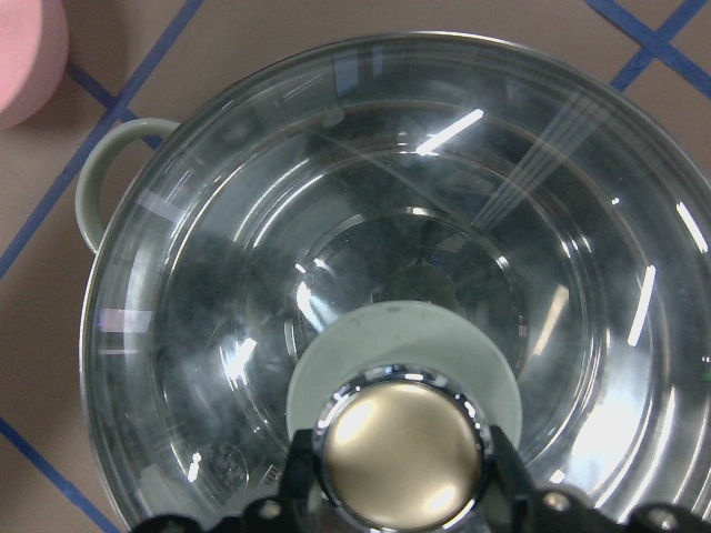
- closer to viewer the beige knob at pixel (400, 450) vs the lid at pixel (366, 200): The beige knob.
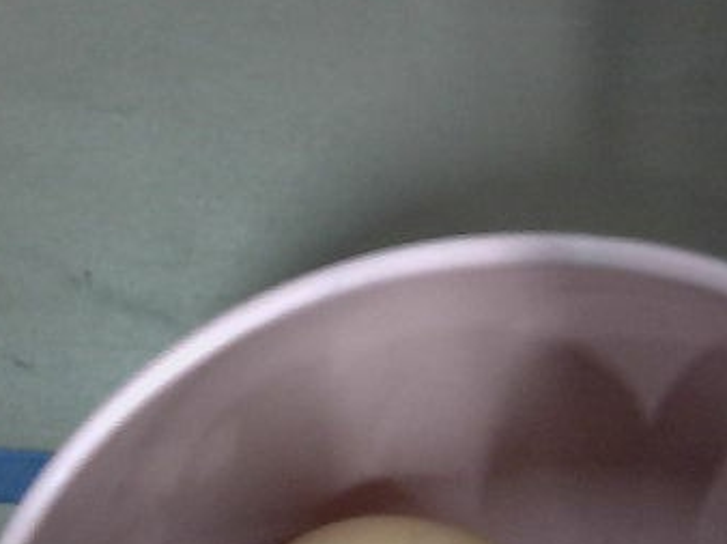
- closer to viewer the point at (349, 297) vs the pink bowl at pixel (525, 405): The point at (349, 297).
